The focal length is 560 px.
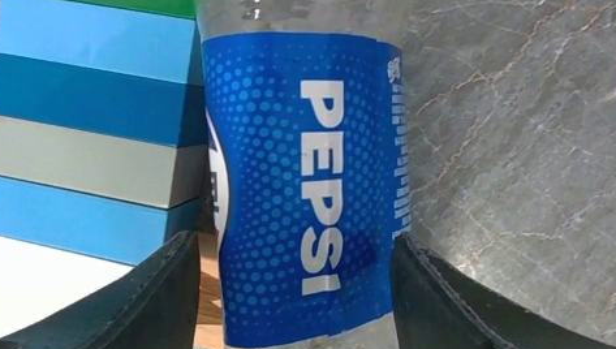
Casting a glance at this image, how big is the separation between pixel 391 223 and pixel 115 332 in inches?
3.59

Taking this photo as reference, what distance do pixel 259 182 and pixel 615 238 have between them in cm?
12.6

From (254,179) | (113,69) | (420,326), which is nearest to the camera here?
(420,326)

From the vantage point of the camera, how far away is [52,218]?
0.578 ft

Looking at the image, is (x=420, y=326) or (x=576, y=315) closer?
(x=420, y=326)

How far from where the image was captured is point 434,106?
0.190 meters

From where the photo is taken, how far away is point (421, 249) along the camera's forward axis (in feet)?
0.416

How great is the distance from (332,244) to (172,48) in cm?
7.6

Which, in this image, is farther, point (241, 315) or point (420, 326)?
point (241, 315)

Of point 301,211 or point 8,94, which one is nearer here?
point 301,211

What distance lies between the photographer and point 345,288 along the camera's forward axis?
147mm

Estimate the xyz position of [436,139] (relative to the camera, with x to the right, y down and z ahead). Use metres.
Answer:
(0.044, -0.012, 0.191)

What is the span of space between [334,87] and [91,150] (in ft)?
0.268

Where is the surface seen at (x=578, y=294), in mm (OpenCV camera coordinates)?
(92, 41, 190)

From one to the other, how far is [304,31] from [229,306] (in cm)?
7.1

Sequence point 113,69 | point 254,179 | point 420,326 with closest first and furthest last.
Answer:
point 420,326, point 254,179, point 113,69

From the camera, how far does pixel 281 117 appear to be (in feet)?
0.446

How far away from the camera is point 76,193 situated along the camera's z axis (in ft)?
0.572

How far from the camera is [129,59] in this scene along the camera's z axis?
0.552ft

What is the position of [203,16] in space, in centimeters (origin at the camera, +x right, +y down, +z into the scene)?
(-2.8, -4.2, 14.9)

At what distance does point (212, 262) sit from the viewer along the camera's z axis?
174 millimetres

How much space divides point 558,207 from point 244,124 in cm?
11.4

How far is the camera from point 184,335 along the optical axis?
126mm
